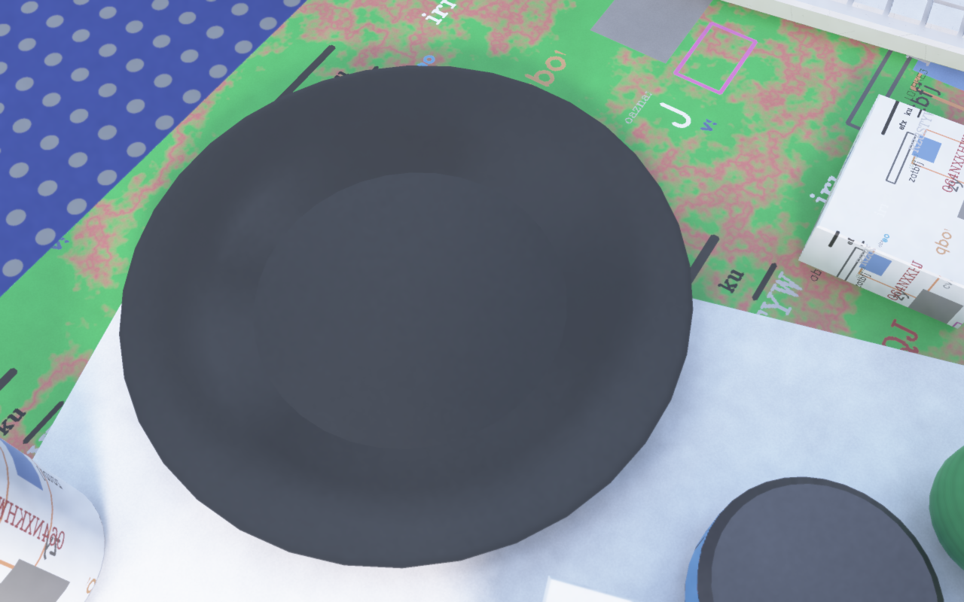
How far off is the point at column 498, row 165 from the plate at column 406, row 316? 9.2 cm
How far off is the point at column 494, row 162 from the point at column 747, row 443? 17.8 cm
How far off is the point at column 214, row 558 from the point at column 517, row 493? 12.4 cm
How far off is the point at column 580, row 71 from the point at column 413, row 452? 22.8 cm
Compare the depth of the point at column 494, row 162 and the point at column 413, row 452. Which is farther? the point at column 494, row 162
